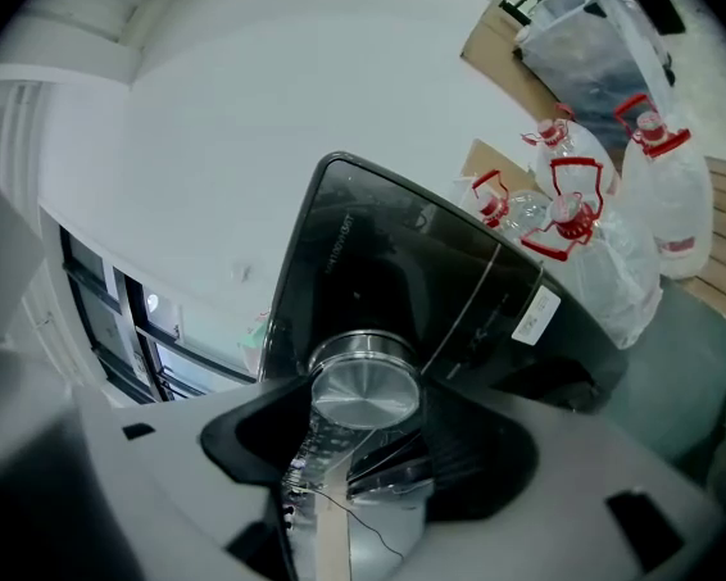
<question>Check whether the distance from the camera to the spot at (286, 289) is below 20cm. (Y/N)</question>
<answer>Y</answer>
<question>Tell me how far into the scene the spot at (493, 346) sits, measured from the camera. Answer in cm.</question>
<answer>10.4cm</answer>
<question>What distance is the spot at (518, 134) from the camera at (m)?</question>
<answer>0.599m</answer>
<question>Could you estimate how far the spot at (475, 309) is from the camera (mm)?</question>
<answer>94mm</answer>
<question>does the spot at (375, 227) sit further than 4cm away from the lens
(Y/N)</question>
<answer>Y</answer>
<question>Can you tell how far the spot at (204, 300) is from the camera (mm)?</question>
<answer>976mm</answer>
